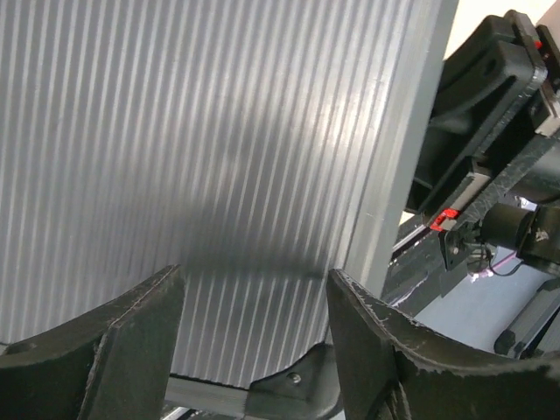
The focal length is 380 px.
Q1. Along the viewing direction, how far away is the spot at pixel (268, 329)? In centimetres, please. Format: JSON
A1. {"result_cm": 16.5}

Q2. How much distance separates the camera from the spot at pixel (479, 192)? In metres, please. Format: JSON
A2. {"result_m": 0.194}

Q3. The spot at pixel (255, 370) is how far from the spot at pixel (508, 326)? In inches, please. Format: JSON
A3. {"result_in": 29.4}

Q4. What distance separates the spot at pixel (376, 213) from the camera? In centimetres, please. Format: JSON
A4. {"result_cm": 15.5}

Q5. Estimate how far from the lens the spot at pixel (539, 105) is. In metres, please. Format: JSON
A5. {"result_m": 0.154}

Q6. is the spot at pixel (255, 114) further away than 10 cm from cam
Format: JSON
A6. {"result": true}

